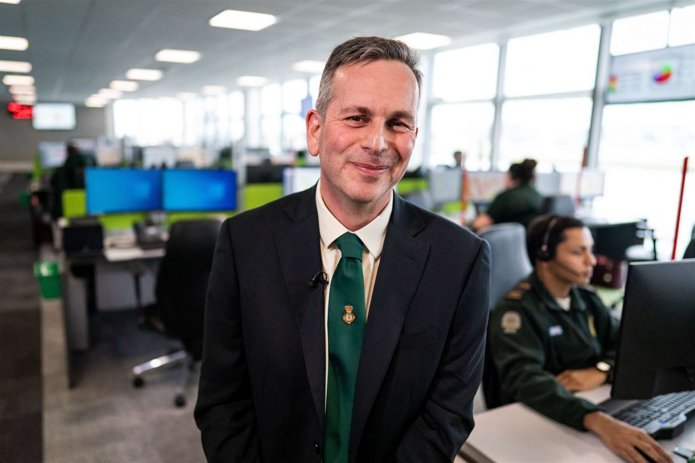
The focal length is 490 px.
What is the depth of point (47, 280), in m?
4.082
